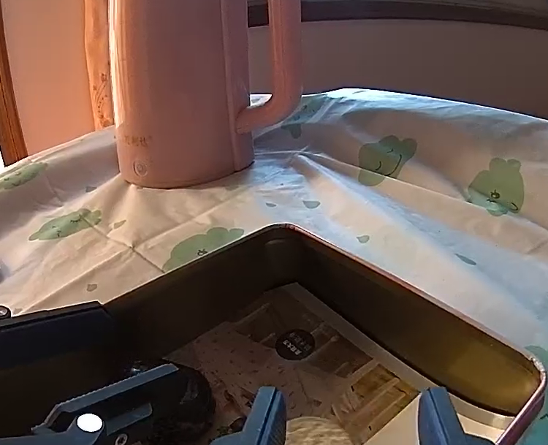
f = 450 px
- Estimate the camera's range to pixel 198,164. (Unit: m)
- approx. 0.395 m
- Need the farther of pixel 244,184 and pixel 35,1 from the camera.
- pixel 35,1
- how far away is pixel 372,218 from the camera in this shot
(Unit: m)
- approx. 0.300 m
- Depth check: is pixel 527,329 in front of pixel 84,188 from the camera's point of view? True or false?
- true
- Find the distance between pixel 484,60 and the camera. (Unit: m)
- approx. 1.503 m
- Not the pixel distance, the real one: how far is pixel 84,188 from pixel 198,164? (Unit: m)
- approx. 0.127 m
